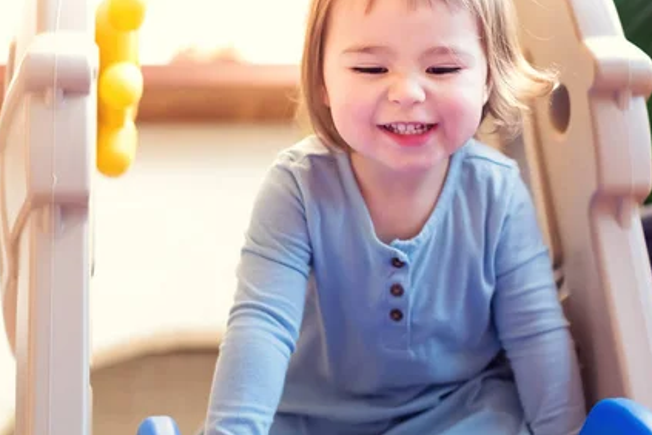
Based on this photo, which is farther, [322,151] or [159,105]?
[159,105]

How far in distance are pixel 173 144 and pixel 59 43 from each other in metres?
0.57

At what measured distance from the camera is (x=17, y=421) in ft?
2.11

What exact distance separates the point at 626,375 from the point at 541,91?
0.21m

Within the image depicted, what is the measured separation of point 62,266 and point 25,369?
7 cm

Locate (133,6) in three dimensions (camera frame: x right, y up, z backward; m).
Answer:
(-0.14, 0.15, -0.74)

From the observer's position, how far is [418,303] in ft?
2.47

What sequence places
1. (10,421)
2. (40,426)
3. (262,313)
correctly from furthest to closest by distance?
(10,421), (262,313), (40,426)

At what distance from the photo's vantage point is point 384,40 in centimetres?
69

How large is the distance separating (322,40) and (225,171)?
50cm

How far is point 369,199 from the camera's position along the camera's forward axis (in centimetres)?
77

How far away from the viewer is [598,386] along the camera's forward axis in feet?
2.47

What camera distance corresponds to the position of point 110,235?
46.2 inches

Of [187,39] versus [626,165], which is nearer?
[626,165]

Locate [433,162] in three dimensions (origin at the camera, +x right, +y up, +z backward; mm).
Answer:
(74, 37, -721)

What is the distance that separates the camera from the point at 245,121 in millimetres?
1219

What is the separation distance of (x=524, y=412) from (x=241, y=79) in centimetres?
57

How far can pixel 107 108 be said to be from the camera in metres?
0.77

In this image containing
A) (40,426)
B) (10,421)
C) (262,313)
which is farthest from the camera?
(10,421)

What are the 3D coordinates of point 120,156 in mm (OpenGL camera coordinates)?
(-151, 45, -775)

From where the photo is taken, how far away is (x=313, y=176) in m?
0.77

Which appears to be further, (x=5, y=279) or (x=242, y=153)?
(x=242, y=153)

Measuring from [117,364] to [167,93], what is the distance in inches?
12.0
